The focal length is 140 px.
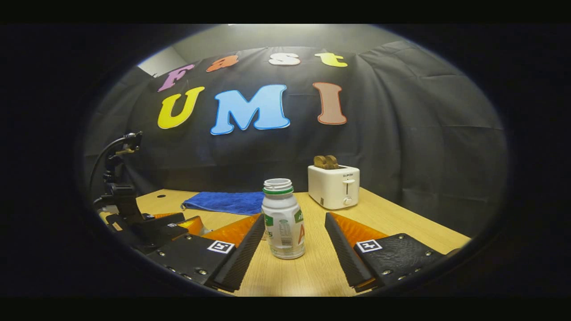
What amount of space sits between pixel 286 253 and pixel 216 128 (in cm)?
59.1

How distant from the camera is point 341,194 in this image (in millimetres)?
369

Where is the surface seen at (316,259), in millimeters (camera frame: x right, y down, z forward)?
(55, 183, 189)

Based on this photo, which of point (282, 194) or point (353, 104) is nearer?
point (282, 194)

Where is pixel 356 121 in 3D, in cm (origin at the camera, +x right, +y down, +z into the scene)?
(33.6, -26.8, 53.1)

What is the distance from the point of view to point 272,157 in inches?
22.19

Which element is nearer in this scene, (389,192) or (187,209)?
(187,209)

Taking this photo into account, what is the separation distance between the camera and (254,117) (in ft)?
1.70

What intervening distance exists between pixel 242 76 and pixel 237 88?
0.10m

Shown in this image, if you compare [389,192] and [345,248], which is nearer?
[345,248]

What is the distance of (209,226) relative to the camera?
12.07 inches

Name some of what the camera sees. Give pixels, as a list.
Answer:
- uncapped white water bottle (282,220)

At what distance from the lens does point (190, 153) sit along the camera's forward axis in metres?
0.54

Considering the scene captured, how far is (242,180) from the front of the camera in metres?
0.57

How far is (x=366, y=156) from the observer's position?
1.846 ft

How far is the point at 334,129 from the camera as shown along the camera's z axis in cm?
54.1

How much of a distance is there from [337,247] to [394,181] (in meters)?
0.79

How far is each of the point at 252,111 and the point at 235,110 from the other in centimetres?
8.4
